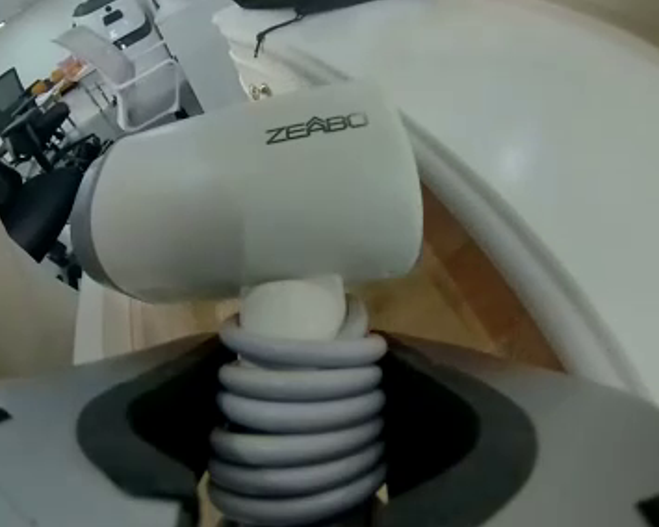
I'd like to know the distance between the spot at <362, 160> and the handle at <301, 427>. around 7.2 centimeters
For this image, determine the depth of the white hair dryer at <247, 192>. around 7.1 centimeters
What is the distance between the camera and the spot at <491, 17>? around 18.5 centimeters
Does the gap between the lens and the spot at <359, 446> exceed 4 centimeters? yes
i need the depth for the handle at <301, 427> around 7.2 centimeters
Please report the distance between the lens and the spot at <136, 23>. around 126.4 centimeters
